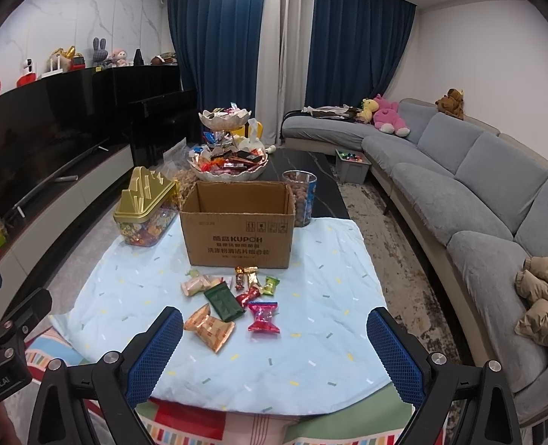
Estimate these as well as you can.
Q: Which sits in front relative to the camera, the orange packet seen at <210, 327> or point <306, 135>?
A: The orange packet seen at <210, 327>
Q: Does the pink twist-wrapped candy seen at <263, 316> appear deeper in the image than the cardboard box seen at <237, 228>? Reply YES or NO.
A: NO
Q: In this image, which is closer: the table seen at <316, 283> or point <387, 292>?
A: The table seen at <316, 283>
Q: What's the z-distance of the dark green sachet seen at <223, 301> from the camera?
A: About 43.3 cm
Q: I'm trying to tell which is farther from the camera, point <453, 169> or point <186, 417>.
A: Point <453, 169>
